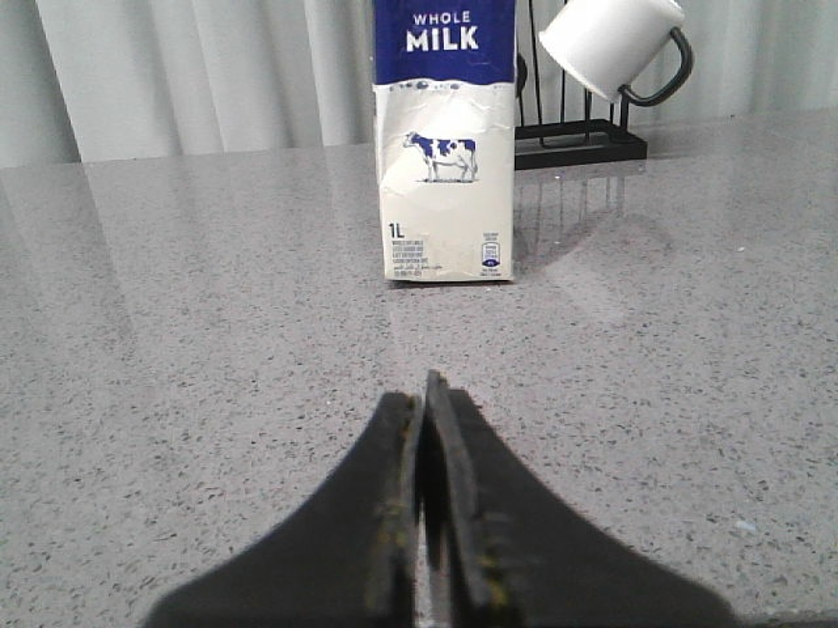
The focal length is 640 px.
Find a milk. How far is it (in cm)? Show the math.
Position in the image: (443, 88)
Edges: (376, 140), (513, 140)
Span in the image = 513 - 376 = 137 px
True span: about 7.1 cm
Distance = focal length * true span / span in the image = 640 * 7.1 / 137 = 33.2 cm
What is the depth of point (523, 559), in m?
0.066
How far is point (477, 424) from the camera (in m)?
0.103
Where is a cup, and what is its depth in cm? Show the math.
Position in the image: (604, 39)
Edges: (549, 52), (692, 52)
Span in the image = 692 - 549 = 143 px
True span: about 11.4 cm
Distance = focal length * true span / span in the image = 640 * 11.4 / 143 = 51.0 cm
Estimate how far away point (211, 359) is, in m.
0.315
